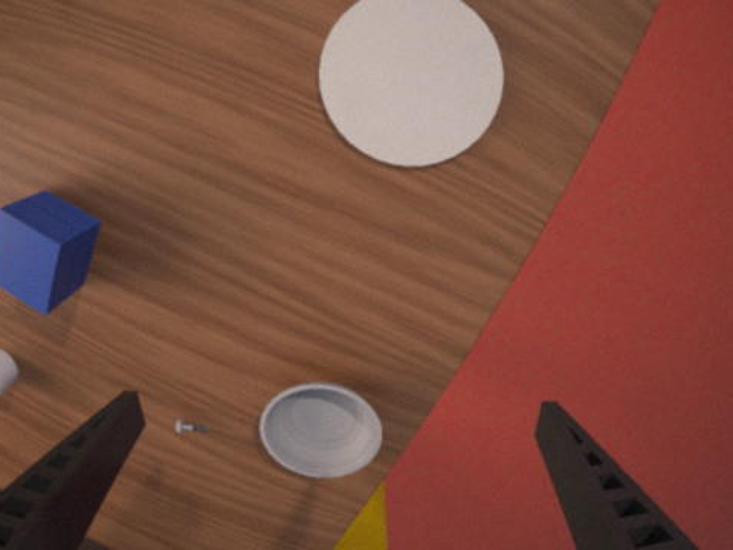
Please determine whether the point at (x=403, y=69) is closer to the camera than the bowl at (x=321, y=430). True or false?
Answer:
true
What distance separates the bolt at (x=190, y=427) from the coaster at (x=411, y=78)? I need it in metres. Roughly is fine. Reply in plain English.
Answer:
distance from the bolt at (x=190, y=427) to the coaster at (x=411, y=78) is roughly 0.27 m
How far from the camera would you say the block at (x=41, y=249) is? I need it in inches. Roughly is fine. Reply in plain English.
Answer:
The block at (x=41, y=249) appears at a camera distance of 9 in.
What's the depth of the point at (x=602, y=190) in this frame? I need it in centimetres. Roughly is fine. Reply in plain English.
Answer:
The camera sees the point at (x=602, y=190) at a depth of 112 cm.
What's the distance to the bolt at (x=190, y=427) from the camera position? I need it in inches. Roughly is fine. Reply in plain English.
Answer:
Seen from the camera, the bolt at (x=190, y=427) lies at a depth of 12 in.
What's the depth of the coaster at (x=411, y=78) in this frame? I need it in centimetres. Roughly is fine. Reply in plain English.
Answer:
Looking through the camera, the coaster at (x=411, y=78) is about 24 cm away.
